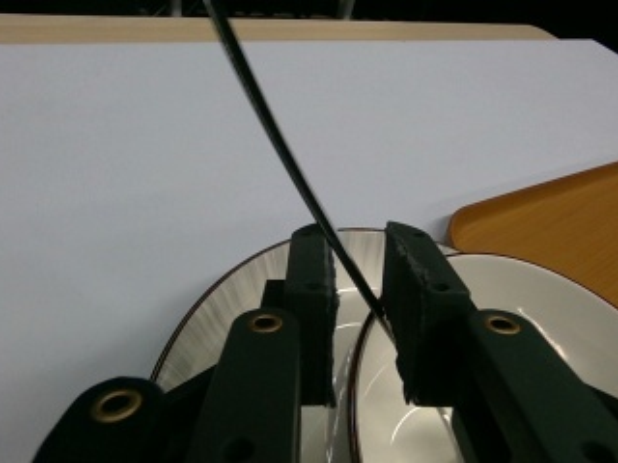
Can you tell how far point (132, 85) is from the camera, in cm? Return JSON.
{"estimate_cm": 28.8}
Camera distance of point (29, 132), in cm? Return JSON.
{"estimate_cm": 23.7}
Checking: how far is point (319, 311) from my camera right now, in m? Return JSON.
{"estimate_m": 0.077}
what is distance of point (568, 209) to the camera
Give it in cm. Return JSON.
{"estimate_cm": 29.9}
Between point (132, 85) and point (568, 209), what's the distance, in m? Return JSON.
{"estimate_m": 0.321}
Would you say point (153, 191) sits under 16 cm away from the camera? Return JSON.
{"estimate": false}
